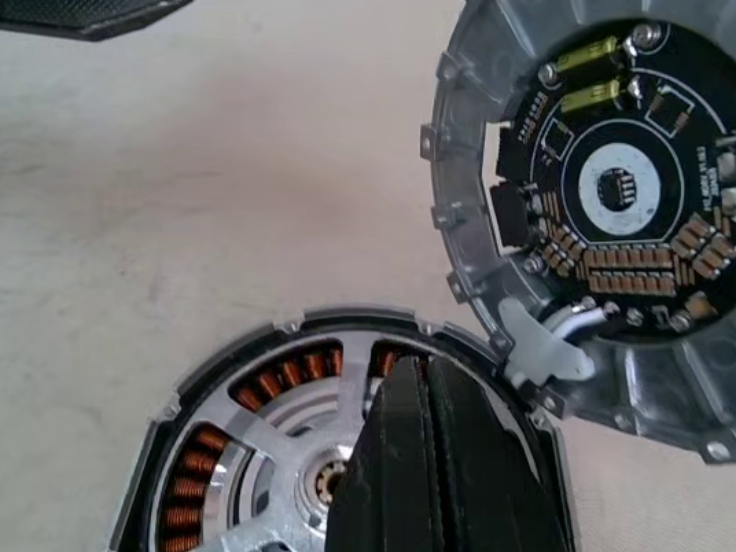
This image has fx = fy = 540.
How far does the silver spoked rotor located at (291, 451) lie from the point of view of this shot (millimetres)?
109 mm from the camera.
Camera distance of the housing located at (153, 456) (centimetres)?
Approximately 11.0 cm.
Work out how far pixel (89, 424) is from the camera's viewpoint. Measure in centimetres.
The depth is 14.5 cm.
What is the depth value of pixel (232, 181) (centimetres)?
Estimated at 21.9 cm.
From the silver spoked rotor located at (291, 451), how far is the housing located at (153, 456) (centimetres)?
Roughly 2.9 cm.
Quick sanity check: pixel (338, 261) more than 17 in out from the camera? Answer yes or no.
No.
